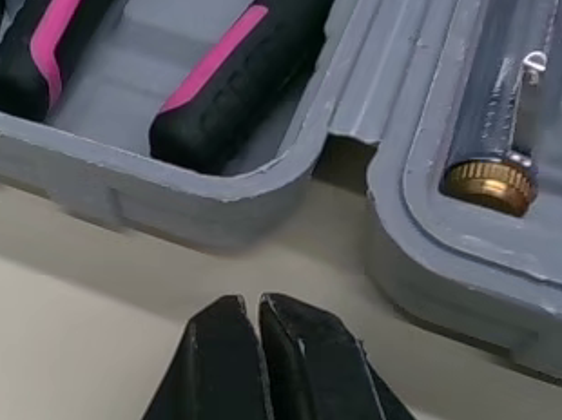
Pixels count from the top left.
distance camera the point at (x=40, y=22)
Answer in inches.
4.8 in
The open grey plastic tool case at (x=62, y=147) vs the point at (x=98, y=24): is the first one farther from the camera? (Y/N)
N
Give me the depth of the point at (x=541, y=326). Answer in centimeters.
9.8 cm
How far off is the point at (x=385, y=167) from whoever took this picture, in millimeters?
105 mm
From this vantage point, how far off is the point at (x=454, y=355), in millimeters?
111 mm
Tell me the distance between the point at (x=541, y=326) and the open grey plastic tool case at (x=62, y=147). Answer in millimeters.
71 mm
